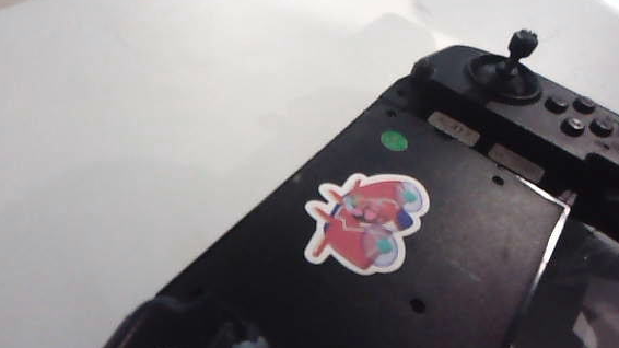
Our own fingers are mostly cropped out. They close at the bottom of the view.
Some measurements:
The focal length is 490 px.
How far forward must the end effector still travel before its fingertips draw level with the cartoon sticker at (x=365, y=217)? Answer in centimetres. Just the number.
6.2
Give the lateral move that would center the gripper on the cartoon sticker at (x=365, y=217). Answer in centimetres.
right: 3.4
